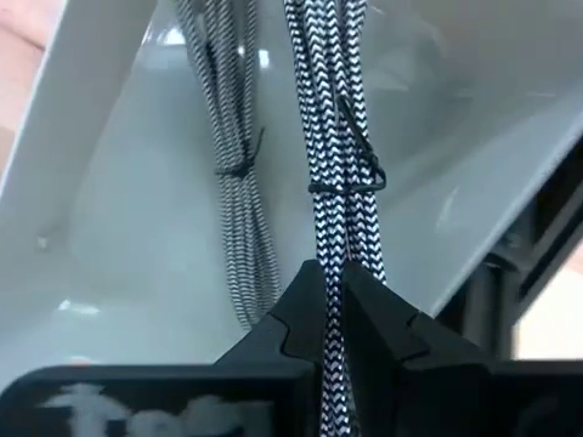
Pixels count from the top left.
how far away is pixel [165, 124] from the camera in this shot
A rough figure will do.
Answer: 7in.
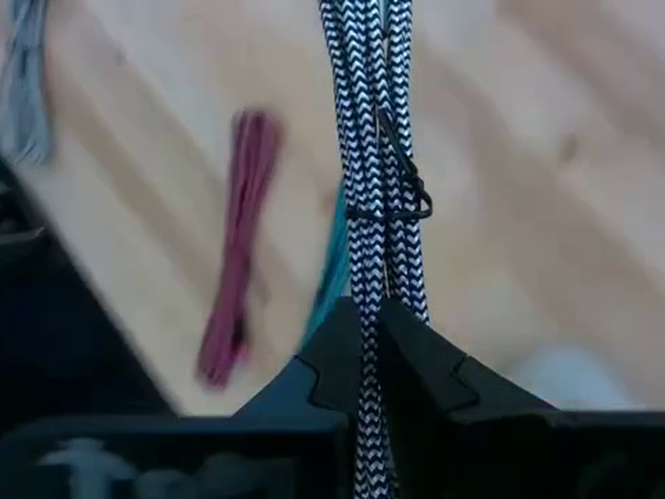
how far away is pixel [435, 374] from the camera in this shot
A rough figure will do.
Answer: 3in.
